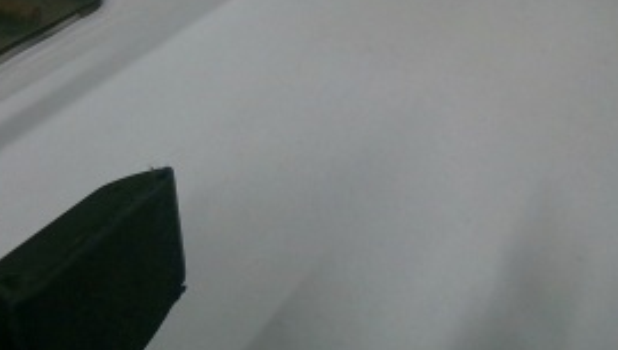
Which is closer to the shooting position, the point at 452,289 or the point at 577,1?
the point at 452,289

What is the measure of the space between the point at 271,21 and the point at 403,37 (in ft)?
0.168

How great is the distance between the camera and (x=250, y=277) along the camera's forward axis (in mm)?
132

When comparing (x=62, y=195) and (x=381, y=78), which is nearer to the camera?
(x=62, y=195)

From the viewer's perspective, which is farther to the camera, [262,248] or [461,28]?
[461,28]

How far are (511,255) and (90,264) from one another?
0.108 metres

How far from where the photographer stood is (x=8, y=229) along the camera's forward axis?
141 mm

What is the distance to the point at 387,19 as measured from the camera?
0.192m

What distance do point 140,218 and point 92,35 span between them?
0.135m

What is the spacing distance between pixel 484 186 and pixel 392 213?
0.031 metres

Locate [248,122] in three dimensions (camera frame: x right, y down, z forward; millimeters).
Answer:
(-19, -17, 162)

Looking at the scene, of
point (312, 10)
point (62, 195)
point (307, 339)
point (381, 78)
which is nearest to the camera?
point (307, 339)

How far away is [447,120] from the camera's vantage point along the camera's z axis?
0.531 feet

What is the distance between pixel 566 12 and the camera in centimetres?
19.7

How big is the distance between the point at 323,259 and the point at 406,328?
0.028 meters

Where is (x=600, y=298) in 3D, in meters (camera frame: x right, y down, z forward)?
(0.079, 0.034, 0.126)

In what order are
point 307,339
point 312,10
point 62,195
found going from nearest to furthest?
point 307,339 < point 62,195 < point 312,10

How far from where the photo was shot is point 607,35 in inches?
7.42

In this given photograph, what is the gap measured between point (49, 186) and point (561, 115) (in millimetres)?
162

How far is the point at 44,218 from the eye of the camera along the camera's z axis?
14.3 centimetres

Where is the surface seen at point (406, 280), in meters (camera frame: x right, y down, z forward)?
(0.026, 0.028, 0.130)

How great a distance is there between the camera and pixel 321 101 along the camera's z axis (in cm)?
16.7

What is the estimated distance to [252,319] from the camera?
4.94 inches
